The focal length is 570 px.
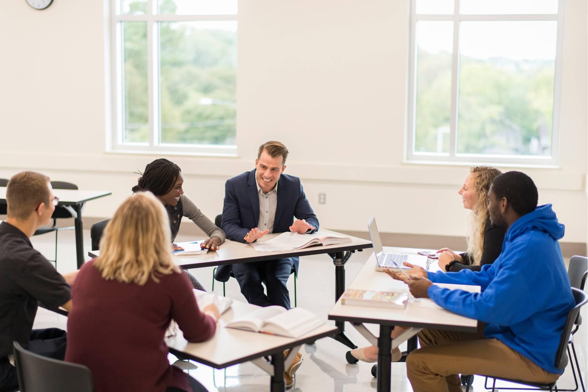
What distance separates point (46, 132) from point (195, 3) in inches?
94.6

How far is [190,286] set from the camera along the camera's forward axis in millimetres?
1809

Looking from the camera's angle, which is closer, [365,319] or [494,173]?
[365,319]

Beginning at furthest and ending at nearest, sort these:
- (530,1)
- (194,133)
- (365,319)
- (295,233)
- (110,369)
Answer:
1. (194,133)
2. (530,1)
3. (295,233)
4. (365,319)
5. (110,369)

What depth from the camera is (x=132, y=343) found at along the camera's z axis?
1.71 metres

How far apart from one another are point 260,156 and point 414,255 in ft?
3.60

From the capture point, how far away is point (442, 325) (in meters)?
2.01

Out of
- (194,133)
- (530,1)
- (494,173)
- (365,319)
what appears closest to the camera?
(365,319)

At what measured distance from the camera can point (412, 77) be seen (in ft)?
20.2

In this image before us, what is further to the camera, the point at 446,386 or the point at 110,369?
the point at 446,386

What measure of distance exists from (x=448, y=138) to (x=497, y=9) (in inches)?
55.4

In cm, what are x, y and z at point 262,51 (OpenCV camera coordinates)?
(-34, -159, 633)

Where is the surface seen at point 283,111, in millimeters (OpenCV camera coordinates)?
(-116, -940, 6371)

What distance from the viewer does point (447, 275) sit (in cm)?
249

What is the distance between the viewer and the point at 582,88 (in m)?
5.64

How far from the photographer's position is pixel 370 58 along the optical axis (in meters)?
6.10

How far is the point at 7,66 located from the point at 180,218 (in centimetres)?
484

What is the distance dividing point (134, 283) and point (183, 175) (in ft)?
16.4

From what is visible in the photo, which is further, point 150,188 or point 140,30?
point 140,30

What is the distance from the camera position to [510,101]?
6.13 metres

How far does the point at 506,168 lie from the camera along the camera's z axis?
236 inches

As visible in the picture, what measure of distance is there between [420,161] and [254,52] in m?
2.19

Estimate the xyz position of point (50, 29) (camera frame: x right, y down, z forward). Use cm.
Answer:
(-290, -198, 685)
